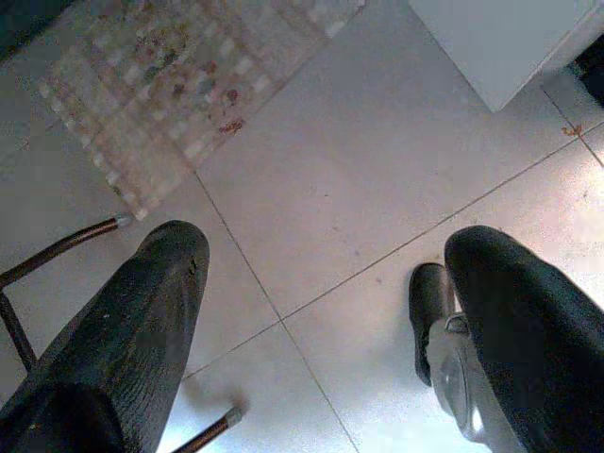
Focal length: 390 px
Input: From the camera, how far is pixel (310,85), in centimeters? Format: JSON
Output: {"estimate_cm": 65.8}
Input: Estimate the camera's range to pixel (244,159). Report lengths in centimeters. Format: JSON
Output: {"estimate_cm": 67.7}
Input: Where along the depth axis is pixel (147,263), counting from the camera, in centimeters? Format: JSON
Output: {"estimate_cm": 7.7}
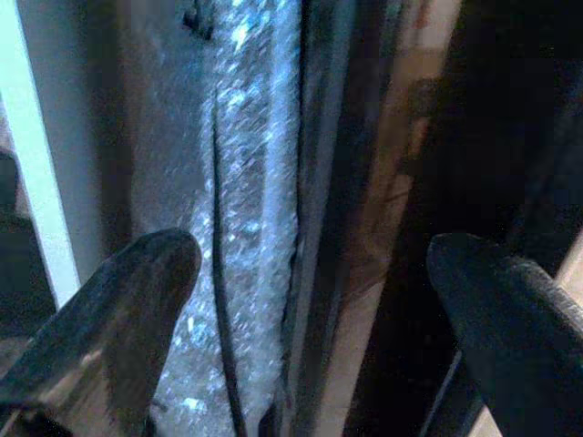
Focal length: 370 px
Input: From the camera, how far is pixel (39,118), in centimeters? Format: JSON
Output: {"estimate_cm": 21.8}
Input: Estimate the camera's range to pixel (26,104). Report lengths in centimeters. Format: JSON
Output: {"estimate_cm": 21.1}
Input: Where along the depth axis is pixel (89,240), counting from the camera, in centimeters? Format: JSON
Output: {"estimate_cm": 27.3}
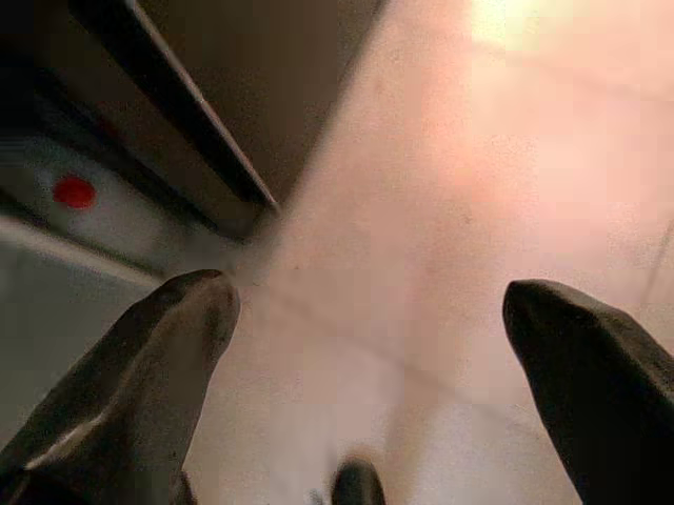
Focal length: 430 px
Input: From the camera, how far is pixel (284,390), in centimeters? Format: JSON
Output: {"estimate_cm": 65.5}
Input: Estimate the camera's range to pixel (139,381). Report lengths in centimeters. Format: JSON
Output: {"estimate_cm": 6.2}
Input: Where along the depth axis is pixel (475,483), counting from the camera, in centimeters? Format: JSON
Output: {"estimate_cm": 57.7}
